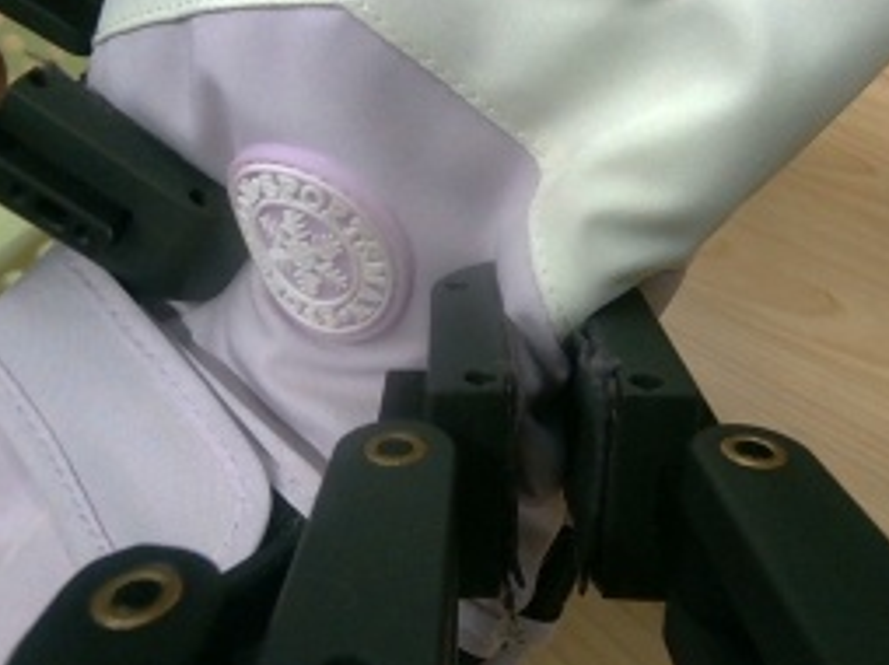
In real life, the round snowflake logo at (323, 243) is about 2.9cm long.
